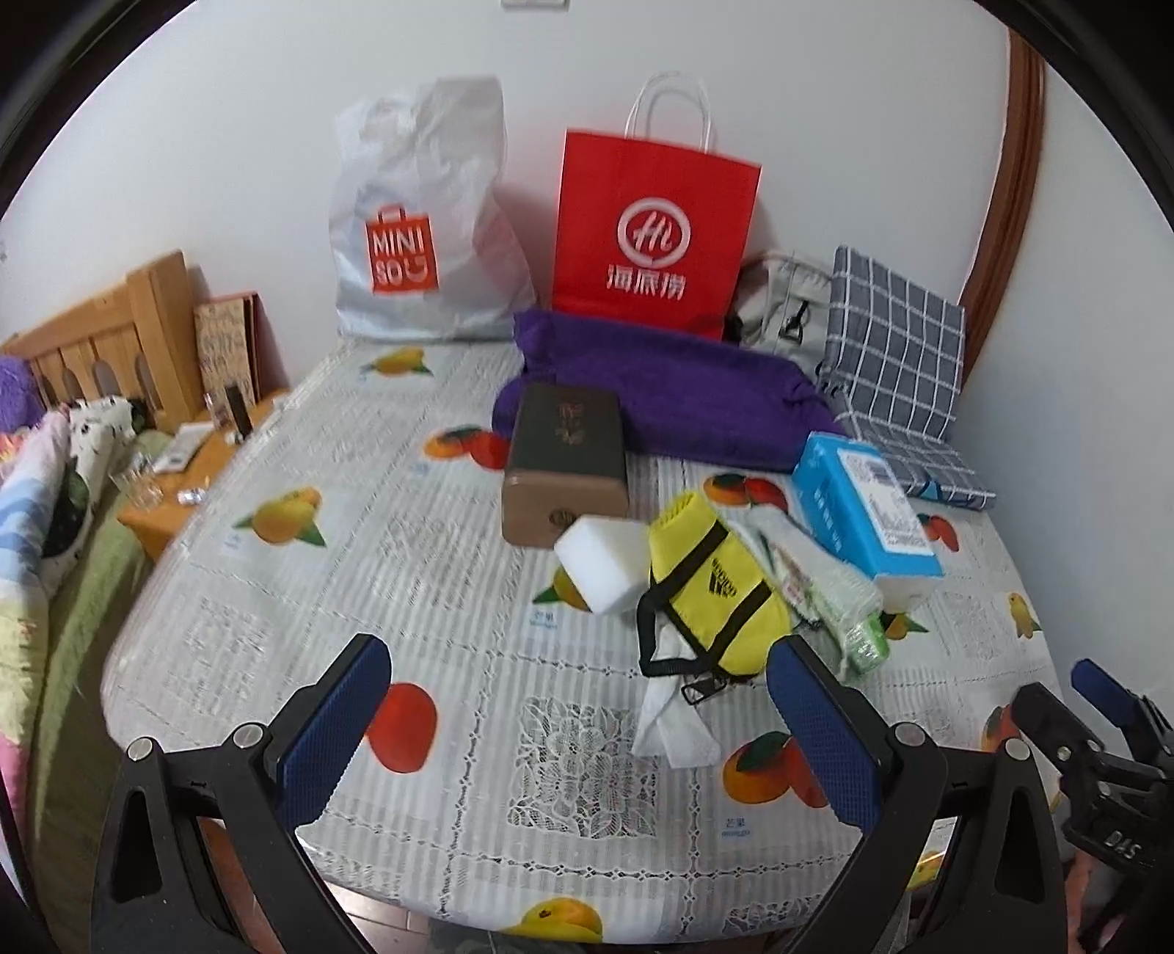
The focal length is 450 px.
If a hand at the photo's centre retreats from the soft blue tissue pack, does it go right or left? left
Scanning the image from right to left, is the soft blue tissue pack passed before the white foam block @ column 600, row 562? yes
